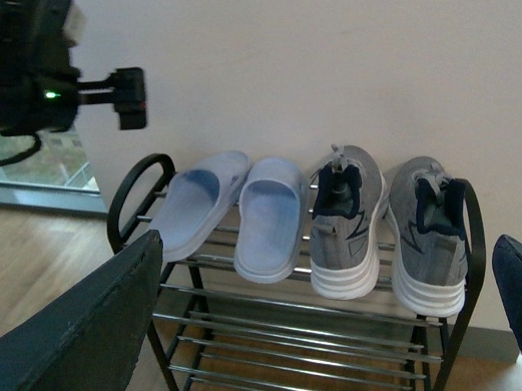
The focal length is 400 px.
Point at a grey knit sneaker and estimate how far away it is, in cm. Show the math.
Location: (426, 221)
Edges: (395, 238), (465, 235)
Size in the image = √((465 − 395)² + (238 − 235)²) = 70 px
Physical size ≈ 8.5 cm
Distance from the camera = focal length × physical size ÷ size in the image = 400 × 8.5 ÷ 70 = 48.6 cm
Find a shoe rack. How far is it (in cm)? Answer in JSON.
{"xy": [216, 340], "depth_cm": 99.2}
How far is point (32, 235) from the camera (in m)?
1.355
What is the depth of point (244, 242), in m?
0.546
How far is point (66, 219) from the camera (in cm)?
142.2
